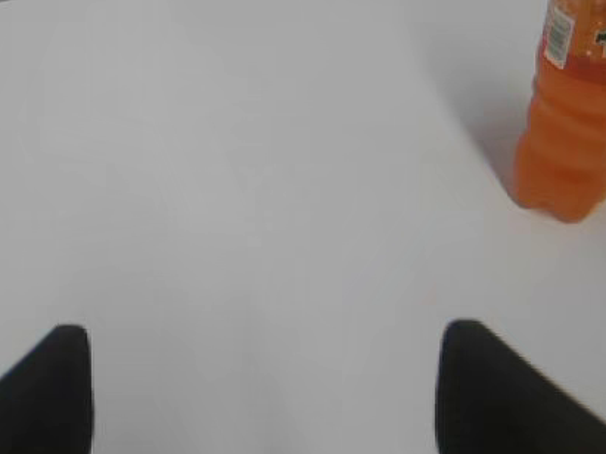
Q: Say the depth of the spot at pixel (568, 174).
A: From where the picture was taken, the spot at pixel (568, 174) is about 42.8 cm away.
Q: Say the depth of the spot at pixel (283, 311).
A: From where the picture was taken, the spot at pixel (283, 311) is about 42.6 cm away.
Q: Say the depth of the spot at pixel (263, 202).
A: From where the picture was taken, the spot at pixel (263, 202) is about 48.3 cm away.
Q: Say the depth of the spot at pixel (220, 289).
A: From where the picture was taken, the spot at pixel (220, 289) is about 43.8 cm away.
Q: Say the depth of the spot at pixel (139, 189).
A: From where the picture was taken, the spot at pixel (139, 189) is about 49.9 cm away.
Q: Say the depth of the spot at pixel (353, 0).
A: From where the picture was taken, the spot at pixel (353, 0) is about 63.6 cm away.
